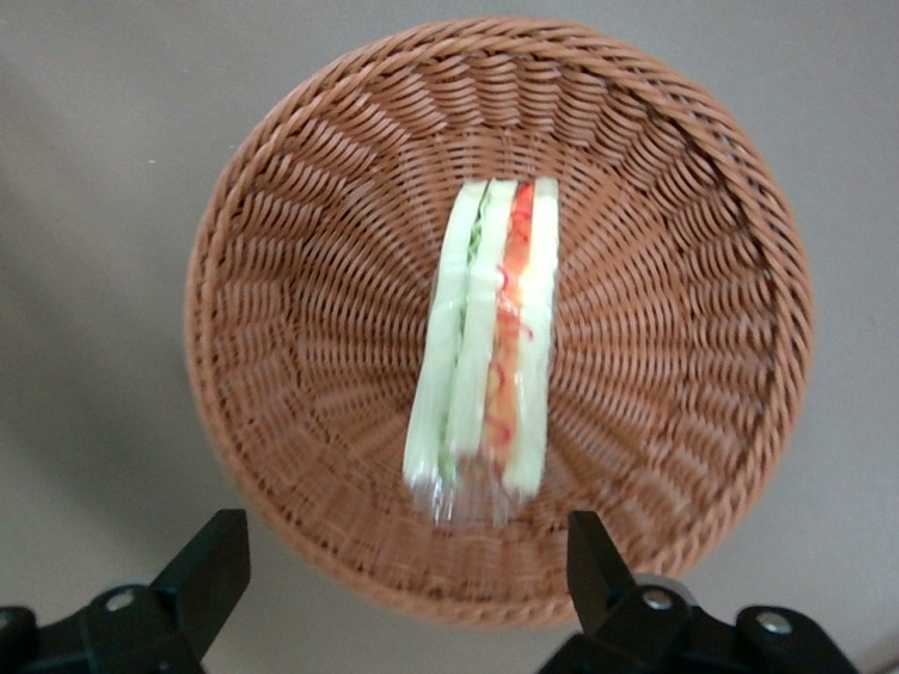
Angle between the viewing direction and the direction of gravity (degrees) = 13
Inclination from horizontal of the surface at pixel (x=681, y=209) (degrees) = 55
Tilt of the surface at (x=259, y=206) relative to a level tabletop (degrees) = 60
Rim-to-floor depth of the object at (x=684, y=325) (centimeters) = 4.8
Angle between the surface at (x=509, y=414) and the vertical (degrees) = 51
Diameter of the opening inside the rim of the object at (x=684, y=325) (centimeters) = 27.5
